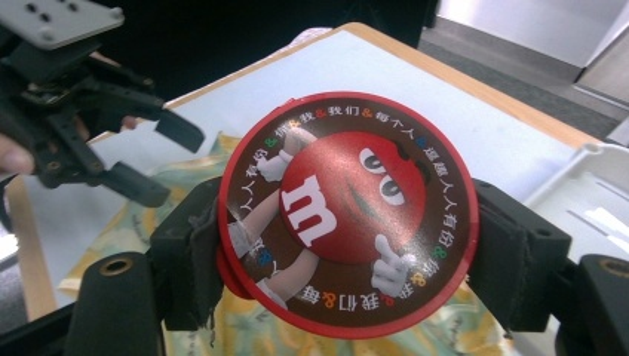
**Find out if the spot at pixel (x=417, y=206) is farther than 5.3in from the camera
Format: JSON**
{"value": false}

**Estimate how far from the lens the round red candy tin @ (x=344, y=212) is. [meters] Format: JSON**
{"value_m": 0.082}

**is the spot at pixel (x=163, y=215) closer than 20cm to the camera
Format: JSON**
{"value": false}

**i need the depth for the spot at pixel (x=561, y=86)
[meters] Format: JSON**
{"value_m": 1.362}

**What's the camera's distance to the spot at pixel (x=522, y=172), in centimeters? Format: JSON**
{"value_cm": 33.7}

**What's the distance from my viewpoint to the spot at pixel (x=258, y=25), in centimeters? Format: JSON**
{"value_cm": 116.6}

